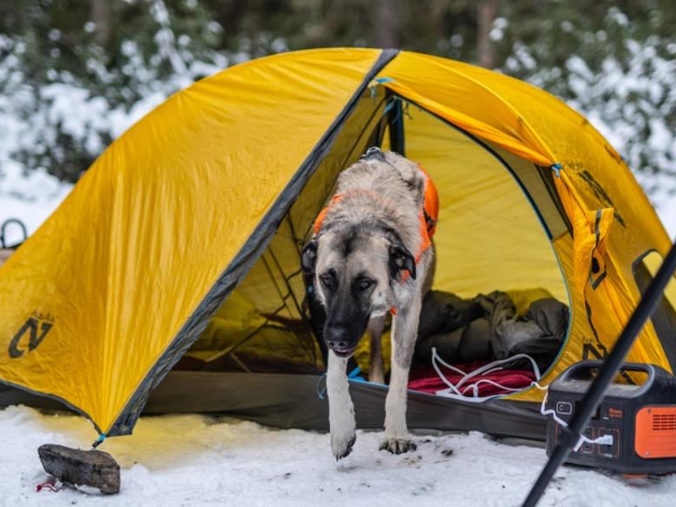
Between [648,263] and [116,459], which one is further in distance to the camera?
[648,263]

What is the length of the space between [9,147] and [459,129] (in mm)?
8459

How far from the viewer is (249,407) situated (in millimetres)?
4282

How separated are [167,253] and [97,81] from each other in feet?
30.8

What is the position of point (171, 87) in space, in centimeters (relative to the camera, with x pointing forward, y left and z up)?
(1280, 268, 267)

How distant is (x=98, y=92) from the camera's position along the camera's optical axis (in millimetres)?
12182

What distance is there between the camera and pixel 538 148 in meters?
3.71

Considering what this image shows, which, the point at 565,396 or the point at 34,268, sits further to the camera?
the point at 34,268

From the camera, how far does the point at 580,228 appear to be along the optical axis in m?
3.47

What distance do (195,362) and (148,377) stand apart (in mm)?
1137

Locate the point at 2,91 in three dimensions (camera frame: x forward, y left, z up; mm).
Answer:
(11257, 4767, 2304)

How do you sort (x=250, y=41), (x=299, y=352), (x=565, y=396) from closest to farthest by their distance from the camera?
(x=565, y=396) < (x=299, y=352) < (x=250, y=41)

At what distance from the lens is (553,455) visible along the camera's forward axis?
1.76m

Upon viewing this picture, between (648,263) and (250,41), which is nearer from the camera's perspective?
(648,263)

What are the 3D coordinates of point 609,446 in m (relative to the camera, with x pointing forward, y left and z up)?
(3.07, -1.04, -0.74)

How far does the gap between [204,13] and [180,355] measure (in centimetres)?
1133

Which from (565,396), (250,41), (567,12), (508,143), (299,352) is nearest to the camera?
(565,396)

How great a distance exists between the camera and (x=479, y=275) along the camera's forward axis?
590 cm

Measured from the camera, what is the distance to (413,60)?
14.0 ft

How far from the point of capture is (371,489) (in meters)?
3.17

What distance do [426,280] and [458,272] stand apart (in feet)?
4.13

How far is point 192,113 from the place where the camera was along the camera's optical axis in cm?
434

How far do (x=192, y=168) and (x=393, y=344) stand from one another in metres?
1.36
